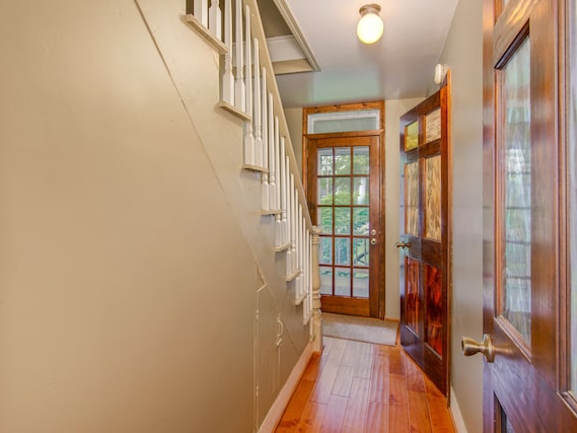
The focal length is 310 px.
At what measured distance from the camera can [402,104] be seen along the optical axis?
11.2 ft

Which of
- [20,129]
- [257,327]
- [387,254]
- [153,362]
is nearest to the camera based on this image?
[20,129]

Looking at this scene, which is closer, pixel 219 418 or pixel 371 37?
pixel 219 418

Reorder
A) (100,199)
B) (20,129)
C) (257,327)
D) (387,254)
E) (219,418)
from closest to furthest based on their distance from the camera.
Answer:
(20,129) < (100,199) < (219,418) < (257,327) < (387,254)

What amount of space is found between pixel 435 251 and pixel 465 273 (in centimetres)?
53

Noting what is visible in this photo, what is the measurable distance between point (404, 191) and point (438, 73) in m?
0.98

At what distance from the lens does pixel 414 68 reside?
8.65 feet

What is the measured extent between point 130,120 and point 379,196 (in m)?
3.06

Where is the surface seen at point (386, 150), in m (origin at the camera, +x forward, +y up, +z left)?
(3.47, 0.74, -1.11)

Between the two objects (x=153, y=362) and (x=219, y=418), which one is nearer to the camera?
(x=153, y=362)

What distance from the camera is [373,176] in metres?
3.53

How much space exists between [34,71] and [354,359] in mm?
2638

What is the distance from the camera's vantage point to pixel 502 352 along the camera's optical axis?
0.71 meters

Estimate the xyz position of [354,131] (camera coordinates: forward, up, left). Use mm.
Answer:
(3604, 990, -770)

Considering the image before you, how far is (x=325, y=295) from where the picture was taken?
12.2 feet

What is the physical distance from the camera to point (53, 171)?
625 mm

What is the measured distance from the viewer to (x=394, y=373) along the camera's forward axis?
7.62ft

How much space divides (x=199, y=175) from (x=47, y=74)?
504 millimetres

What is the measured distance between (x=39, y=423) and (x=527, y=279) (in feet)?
3.25

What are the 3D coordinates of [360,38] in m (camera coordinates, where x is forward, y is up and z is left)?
(1.88, 1.08, -0.44)

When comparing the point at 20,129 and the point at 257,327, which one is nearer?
the point at 20,129

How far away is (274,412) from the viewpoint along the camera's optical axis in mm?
1763

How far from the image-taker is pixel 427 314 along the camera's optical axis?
91.0 inches
